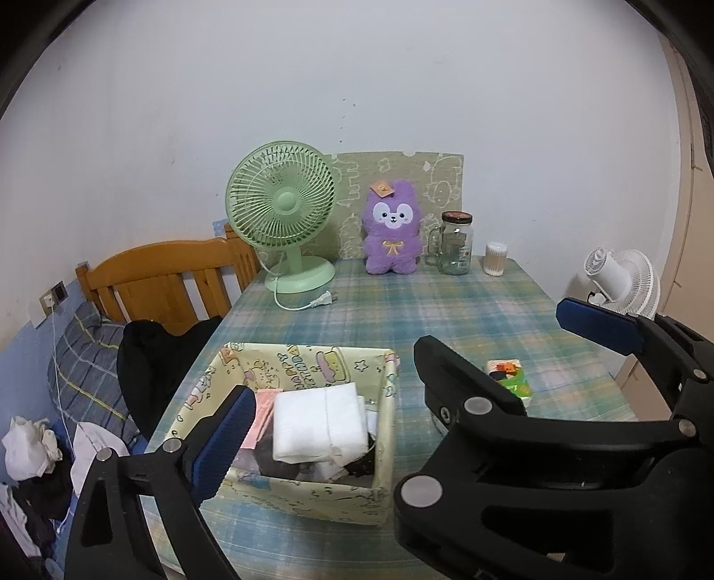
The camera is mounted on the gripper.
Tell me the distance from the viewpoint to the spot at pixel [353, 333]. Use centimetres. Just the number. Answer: 46.1
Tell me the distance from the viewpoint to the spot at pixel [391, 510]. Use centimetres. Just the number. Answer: 21.6
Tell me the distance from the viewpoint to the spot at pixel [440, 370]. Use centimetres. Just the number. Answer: 8.4
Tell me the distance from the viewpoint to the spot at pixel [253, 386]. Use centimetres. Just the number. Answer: 32.0
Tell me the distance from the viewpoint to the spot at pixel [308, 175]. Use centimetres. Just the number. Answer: 45.1
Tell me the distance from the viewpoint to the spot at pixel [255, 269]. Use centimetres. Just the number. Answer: 71.7
